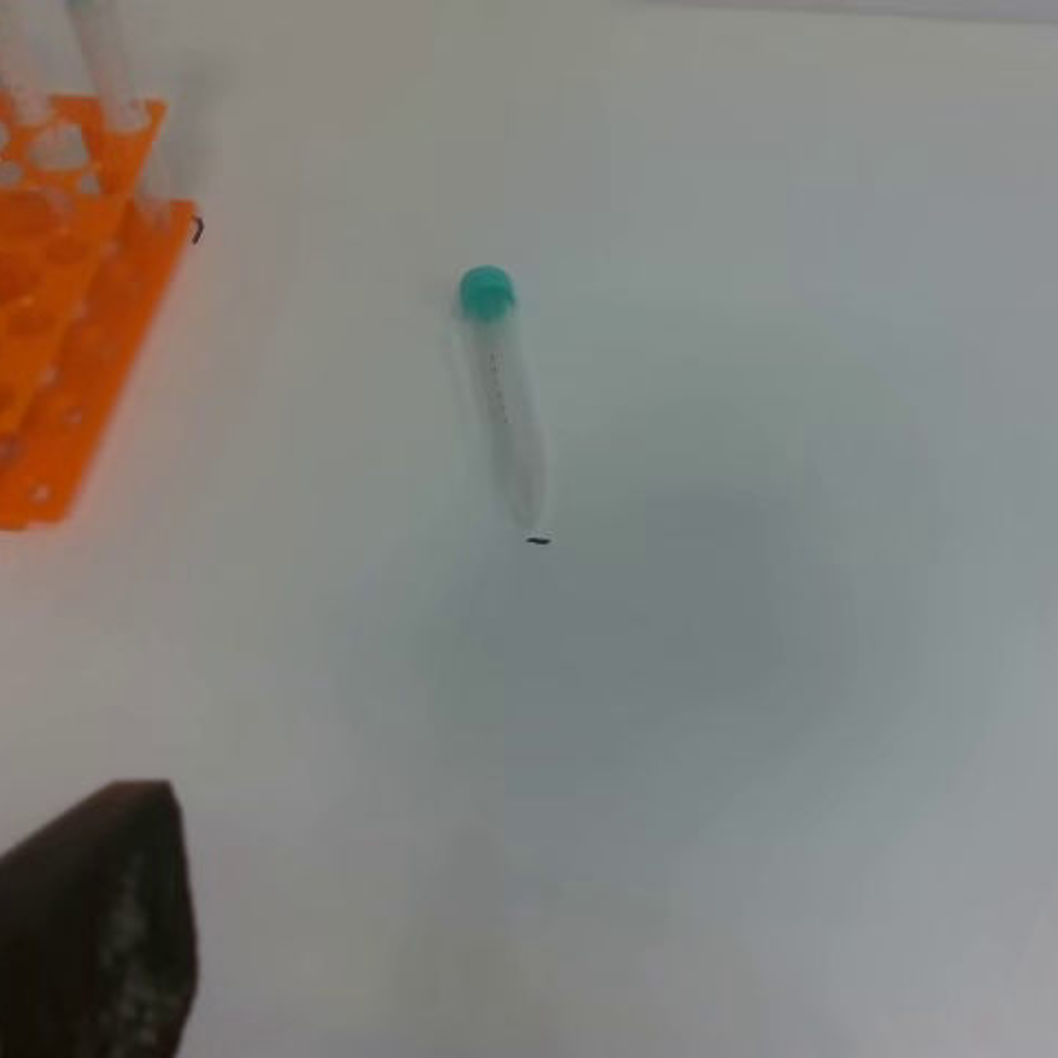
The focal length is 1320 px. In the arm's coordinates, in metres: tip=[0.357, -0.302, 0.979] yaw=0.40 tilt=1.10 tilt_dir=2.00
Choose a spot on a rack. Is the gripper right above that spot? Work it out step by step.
Rack: at (29, 331)
Where the gripper would land: below the picture
Offset right in the picture ≈ -0.229 m
Offset up in the picture ≈ 0.304 m
Picture right, in the arm's axes = (cos(yaw), sin(yaw)) = (cos(0.40), sin(0.40)) = (0.921, 0.389)
Picture up, in the arm's axes = (-sin(yaw), cos(yaw)) = (-0.389, 0.921)
Move = offset right × picture right + offset up × picture up = -0.229 × (0.921, 0.389) + 0.304 × (-0.389, 0.921) = (-0.329, 0.191) m
New position = tip + move = (0.357, -0.302) + (-0.329, 0.191) = (0.028, -0.111) m
Distance to move = √((-0.329)² + 0.191²) = 0.380 m
Lined up (within 0.02 m)? 0.380 ≥ 0.02, so no
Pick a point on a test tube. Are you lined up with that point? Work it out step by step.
Test tube: at (508, 397)
Where the gripper would land: below the picture
Offset right in the picture ≈ -0.072 m
Offset up in the picture ≈ 0.326 m
Picture right, in the arm's axes = (cos(yaw), sin(yaw)) = (cos(0.40), sin(0.40)) = (0.921, 0.389)
Picture up, in the arm's axes = (-sin(yaw), cos(yaw)) = (-0.389, 0.921)
Move = offset right × picture right + offset up × picture up = -0.072 × (0.921, 0.389) + 0.326 × (-0.389, 0.921) = (-0.193, 0.272) m
New position = tip + move = (0.357, -0.302) + (-0.193, 0.272) = (0.164, -0.030) m
Distance to move = √((-0.193)² + 0.272²) = 0.334 m
Lined up (within 0.02 m)? 0.334 ≥ 0.02, so no
